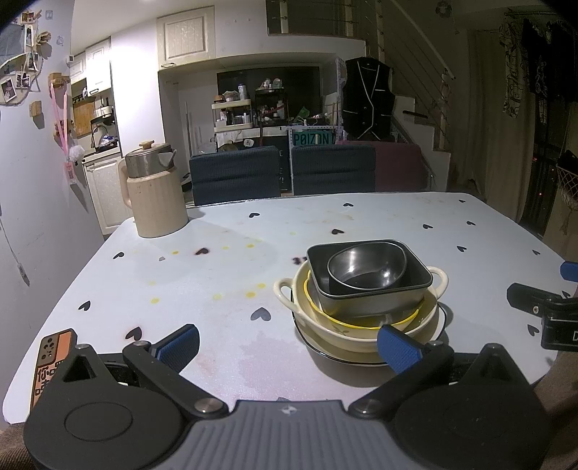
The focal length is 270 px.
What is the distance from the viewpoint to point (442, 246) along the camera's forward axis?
52.4 centimetres

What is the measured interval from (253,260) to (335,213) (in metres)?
0.28

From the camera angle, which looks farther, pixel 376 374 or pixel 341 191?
pixel 341 191

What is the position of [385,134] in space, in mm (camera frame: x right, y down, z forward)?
(834, -1112, 2014)

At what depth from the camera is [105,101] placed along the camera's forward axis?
170.0cm

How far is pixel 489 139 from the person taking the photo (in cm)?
212.5

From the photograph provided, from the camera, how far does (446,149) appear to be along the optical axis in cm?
218.8

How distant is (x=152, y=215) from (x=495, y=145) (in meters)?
3.19

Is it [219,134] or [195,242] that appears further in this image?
[219,134]

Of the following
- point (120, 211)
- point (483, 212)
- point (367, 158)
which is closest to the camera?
point (483, 212)

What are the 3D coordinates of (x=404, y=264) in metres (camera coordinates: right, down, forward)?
(0.140, 0.000, 0.307)

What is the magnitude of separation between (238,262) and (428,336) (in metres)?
0.35

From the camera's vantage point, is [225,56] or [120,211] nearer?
[225,56]

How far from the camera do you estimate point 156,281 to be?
0.46 m

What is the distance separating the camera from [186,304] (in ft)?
1.33

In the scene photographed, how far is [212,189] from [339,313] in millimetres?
976

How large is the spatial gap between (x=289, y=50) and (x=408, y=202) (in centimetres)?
175.0

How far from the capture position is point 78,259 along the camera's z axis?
939mm

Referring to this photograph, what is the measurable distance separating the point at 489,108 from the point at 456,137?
24.35 inches

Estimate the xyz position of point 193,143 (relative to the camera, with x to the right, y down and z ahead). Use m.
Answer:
(-0.903, -1.154, 2.283)

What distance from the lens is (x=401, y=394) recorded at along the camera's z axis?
2.47 inches

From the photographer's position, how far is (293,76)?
201.4 centimetres

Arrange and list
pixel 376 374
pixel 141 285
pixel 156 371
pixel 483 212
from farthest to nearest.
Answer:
pixel 483 212 → pixel 141 285 → pixel 376 374 → pixel 156 371
